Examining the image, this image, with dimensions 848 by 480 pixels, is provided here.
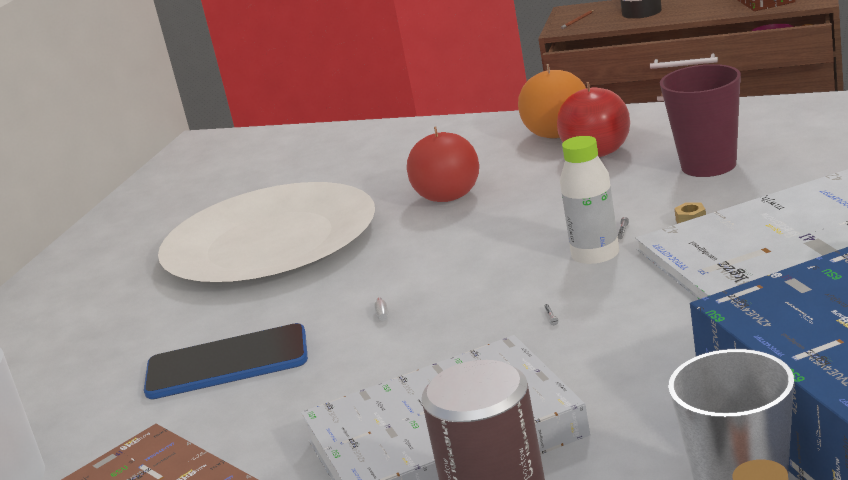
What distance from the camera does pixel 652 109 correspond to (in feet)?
4.97

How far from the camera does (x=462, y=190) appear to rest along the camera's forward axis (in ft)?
4.47

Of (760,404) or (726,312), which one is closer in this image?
(760,404)

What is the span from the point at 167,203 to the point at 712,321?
788 millimetres

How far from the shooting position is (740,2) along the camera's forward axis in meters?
2.92

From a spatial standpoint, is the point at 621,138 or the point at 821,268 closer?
the point at 821,268

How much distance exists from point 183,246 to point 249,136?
33.8 centimetres

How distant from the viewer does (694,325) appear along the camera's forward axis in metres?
0.95

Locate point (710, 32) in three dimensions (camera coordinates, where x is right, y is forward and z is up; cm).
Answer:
(64.8, 302.8, 46.9)

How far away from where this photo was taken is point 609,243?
1.20m

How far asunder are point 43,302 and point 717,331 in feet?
2.38

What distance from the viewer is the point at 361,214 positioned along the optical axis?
136.4cm

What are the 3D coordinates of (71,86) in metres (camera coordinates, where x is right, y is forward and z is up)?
(-0.403, 1.529, 0.175)

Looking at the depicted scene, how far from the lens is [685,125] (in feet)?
4.27

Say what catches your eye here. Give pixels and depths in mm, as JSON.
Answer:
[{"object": "phone", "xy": [225, 361], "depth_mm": 1148}, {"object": "plug", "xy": [381, 309], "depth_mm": 1175}]

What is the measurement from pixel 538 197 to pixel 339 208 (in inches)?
8.24

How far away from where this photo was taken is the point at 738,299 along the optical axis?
0.94 m

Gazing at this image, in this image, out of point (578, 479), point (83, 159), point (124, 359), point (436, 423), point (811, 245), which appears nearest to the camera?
point (436, 423)
